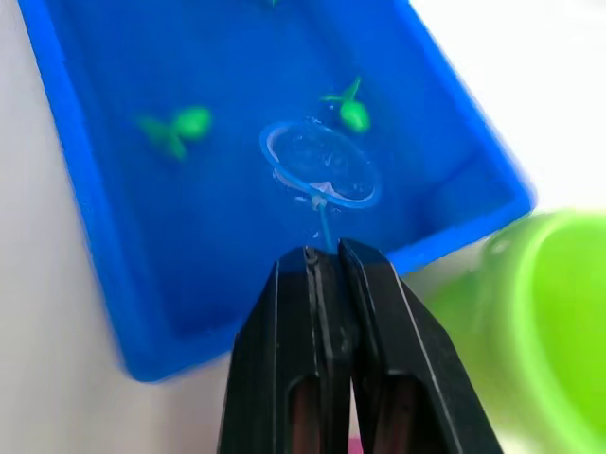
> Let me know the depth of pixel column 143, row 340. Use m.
Depth: 0.107 m.
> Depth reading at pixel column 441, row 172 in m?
It's roughly 0.198 m from the lens.
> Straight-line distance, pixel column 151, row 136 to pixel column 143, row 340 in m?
The distance is about 0.109 m.
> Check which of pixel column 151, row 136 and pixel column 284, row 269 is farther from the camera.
Farther: pixel column 151, row 136
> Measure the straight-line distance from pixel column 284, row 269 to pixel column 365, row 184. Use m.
Close to 0.141 m.
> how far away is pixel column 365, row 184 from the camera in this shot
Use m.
Close to 0.207 m.
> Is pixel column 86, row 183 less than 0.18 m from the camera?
yes
